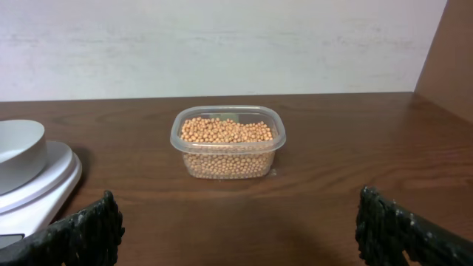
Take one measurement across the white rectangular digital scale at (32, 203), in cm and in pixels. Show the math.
True size ≈ 5.3 cm
Edge pixels: (21, 185), (55, 215)
Apparent size = sqrt((55 - 21)^2 + (215 - 185)^2) = 45 px
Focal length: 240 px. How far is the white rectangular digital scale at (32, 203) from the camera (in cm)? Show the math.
Distance = focal length * true size / apparent size = 240 * 5.3 / 45 = 28.3 cm
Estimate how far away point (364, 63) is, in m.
0.605
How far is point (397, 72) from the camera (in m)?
0.624
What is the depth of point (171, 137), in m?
0.321
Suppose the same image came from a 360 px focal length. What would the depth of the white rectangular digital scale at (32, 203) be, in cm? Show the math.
Distance = focal length * true size / apparent size = 360 * 5.3 / 45 = 42.4 cm
